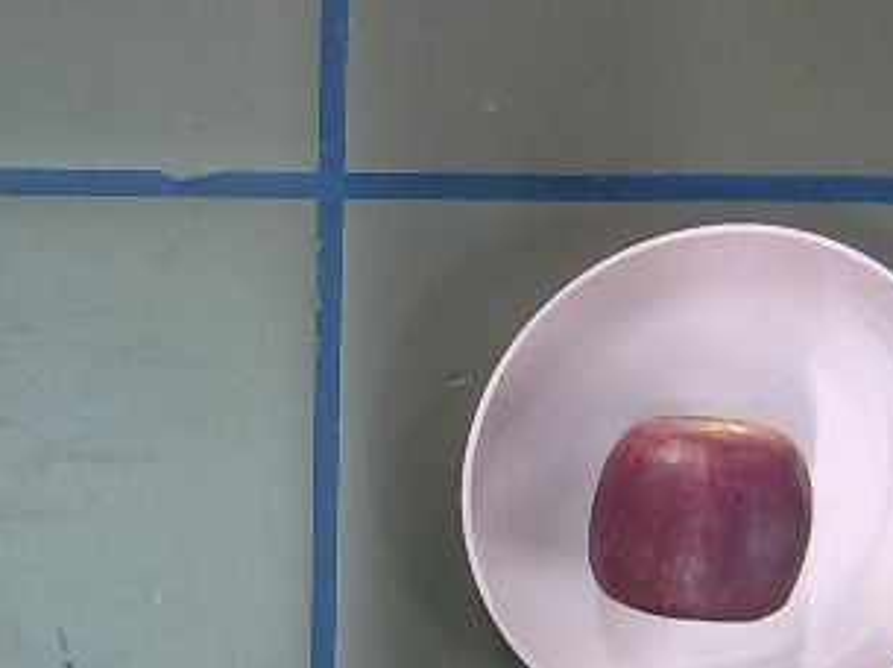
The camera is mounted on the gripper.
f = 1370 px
Prompt: Which is smaller in the real world: the apple or the plate located at 841,355?
Response: apple

Prompt: Getting the apple to the plate located at 841,355 means moving it which way on screen, right or left?
Response: right

Prompt: To get to the apple, what vertical direction in the photo does the plate located at 841,355 need to move in?
Response: down

